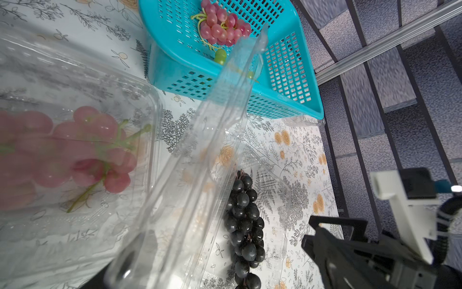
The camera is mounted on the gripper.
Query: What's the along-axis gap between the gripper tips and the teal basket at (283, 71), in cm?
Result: 36.5 cm.
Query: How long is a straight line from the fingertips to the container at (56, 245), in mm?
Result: 143 mm.
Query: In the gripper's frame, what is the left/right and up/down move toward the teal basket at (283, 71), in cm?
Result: Right by 12.2 cm, up by 5.6 cm.
